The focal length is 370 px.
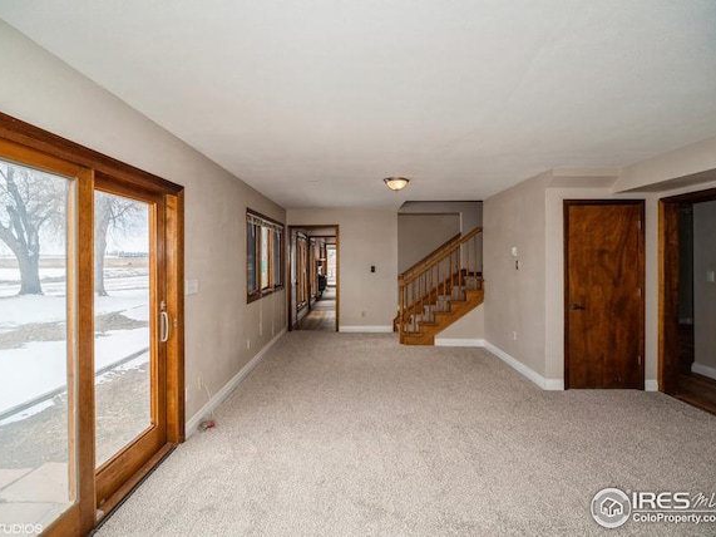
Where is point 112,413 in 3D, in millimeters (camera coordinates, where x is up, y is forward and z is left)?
(-1006, 2502, 1709)

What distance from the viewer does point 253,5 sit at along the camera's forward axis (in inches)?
57.3

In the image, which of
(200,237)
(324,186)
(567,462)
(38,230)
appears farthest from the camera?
(324,186)

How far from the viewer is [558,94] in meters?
2.31

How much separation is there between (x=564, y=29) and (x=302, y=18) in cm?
114

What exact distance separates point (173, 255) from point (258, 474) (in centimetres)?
179

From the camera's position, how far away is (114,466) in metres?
2.35

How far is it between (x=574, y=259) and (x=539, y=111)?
249 centimetres

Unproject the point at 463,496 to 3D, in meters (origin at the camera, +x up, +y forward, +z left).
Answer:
(-1.45, 2.39, -0.67)

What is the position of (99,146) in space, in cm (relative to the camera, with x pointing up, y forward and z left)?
(70, 207, 149)

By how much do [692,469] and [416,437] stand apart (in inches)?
76.5

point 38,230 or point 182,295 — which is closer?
point 38,230

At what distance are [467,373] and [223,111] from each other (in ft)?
14.1

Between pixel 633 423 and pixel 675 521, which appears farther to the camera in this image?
pixel 633 423

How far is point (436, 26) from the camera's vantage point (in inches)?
63.7

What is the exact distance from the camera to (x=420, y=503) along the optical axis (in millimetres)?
2308

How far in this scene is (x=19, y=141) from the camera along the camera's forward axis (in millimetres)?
1560

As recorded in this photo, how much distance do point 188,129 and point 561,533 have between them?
3591 millimetres

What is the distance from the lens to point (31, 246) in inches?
68.0

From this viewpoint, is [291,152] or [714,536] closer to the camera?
[714,536]

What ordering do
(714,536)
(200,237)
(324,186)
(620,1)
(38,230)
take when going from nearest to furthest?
1. (620,1)
2. (38,230)
3. (714,536)
4. (200,237)
5. (324,186)

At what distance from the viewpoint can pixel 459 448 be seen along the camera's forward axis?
300cm

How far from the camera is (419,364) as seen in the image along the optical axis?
5451 millimetres
